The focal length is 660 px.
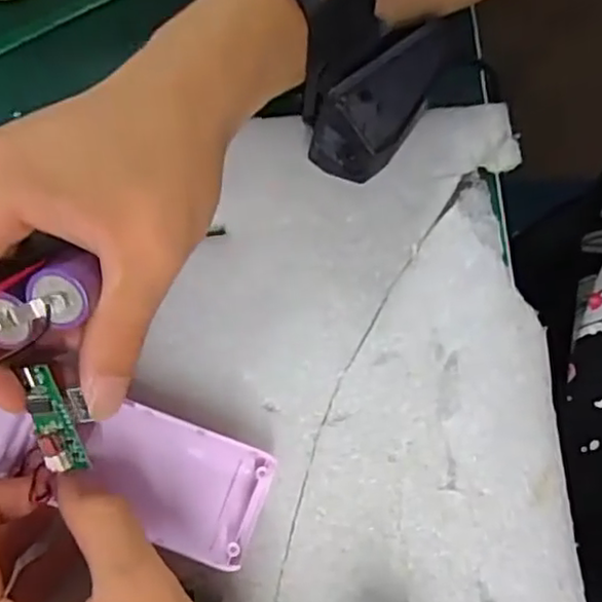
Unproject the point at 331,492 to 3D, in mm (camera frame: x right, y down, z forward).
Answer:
(11, 73, 243)

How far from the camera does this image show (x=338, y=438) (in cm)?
25.0

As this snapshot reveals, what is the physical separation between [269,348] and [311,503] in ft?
0.207

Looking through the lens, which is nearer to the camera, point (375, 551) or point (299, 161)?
point (375, 551)

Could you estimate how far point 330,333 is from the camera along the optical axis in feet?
0.869

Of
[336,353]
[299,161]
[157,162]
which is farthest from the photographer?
[299,161]

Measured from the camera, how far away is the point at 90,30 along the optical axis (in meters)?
0.320

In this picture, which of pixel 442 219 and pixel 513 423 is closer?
pixel 513 423

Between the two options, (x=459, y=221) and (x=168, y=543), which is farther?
(x=459, y=221)

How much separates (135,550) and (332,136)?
0.164m

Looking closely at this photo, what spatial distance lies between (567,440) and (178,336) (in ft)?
0.559

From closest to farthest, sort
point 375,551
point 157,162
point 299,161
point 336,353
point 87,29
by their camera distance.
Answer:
point 157,162
point 375,551
point 336,353
point 299,161
point 87,29

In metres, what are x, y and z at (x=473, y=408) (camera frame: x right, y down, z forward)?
(0.067, 0.043, 0.256)

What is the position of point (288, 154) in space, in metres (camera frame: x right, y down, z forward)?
(-0.006, -0.059, 0.292)

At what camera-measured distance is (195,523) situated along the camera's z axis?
0.750ft

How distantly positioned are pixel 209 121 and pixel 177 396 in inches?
3.92

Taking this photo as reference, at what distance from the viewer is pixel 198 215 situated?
21.6 centimetres

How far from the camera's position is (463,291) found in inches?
10.70

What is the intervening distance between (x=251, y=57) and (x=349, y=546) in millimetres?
174

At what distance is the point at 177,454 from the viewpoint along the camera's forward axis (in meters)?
0.237

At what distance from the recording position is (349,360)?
261mm

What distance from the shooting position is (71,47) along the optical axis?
1.038ft

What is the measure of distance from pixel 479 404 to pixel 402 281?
0.057m
